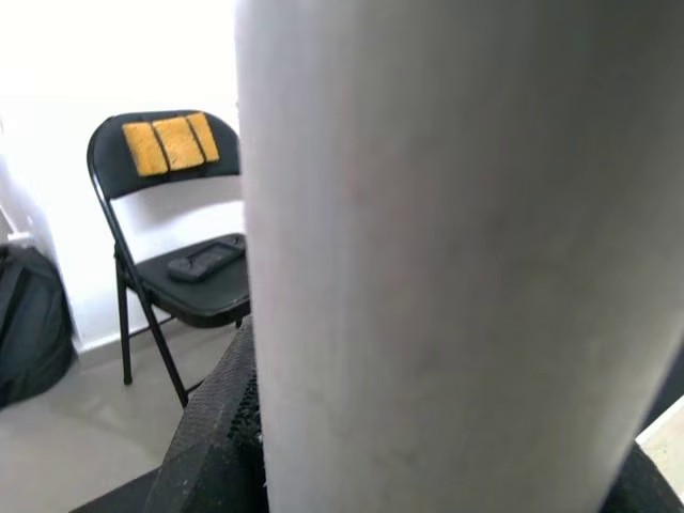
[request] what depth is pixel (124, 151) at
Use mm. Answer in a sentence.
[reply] The distance between the lens and pixel (124, 151) is 933 millimeters.
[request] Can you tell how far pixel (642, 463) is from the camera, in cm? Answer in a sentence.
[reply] Pixel (642, 463) lies at roughly 6.4 centimeters from the camera.
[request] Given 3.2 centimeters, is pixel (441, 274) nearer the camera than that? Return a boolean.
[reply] false
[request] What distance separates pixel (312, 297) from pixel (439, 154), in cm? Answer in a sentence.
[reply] The distance separating pixel (312, 297) and pixel (439, 154) is roughly 2.3 centimeters.
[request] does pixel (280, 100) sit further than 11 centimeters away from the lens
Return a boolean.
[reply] false
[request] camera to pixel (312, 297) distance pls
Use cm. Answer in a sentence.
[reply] From the viewpoint of this photo, pixel (312, 297) is 5.3 centimeters away.
